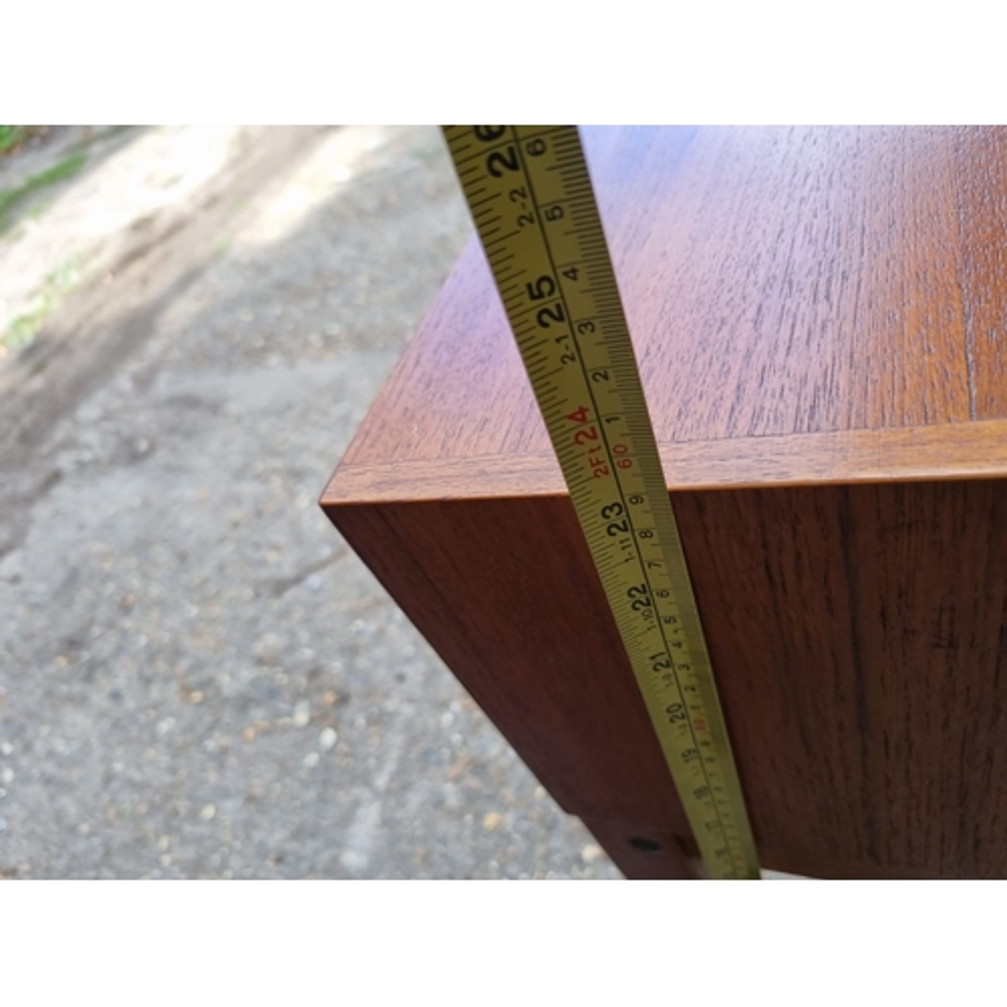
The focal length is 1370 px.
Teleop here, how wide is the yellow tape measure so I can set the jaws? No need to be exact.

2 centimeters

